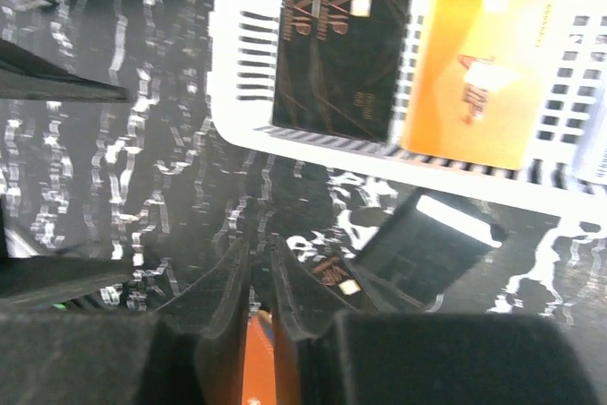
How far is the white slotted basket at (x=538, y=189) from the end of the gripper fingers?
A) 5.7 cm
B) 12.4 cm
B
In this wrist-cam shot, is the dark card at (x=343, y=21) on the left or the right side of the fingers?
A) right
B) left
A
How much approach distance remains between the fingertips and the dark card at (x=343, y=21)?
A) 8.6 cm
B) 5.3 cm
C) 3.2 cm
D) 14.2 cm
D
